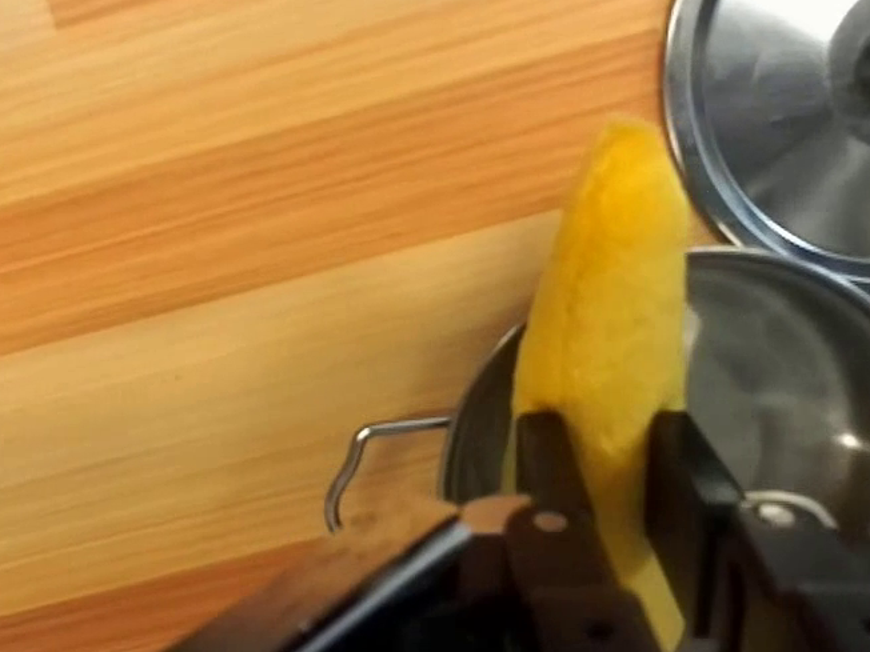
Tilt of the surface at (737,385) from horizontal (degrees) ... 13
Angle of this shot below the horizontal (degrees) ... 77
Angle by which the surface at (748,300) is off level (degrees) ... 28
